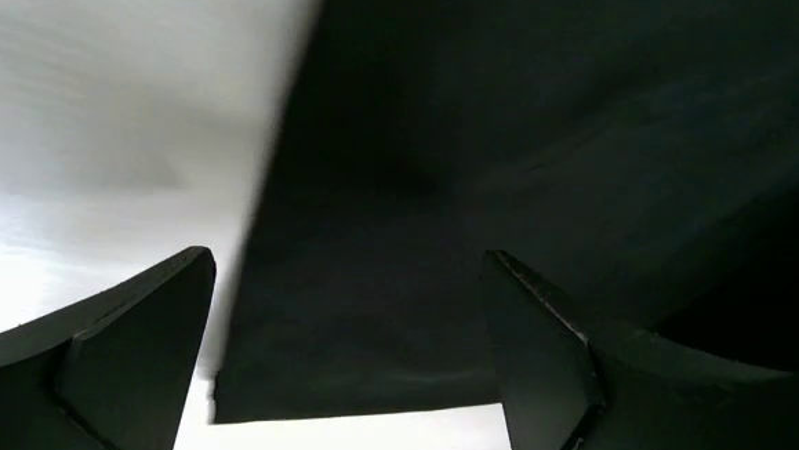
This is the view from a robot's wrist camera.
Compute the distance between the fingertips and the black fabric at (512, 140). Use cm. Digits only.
7.4
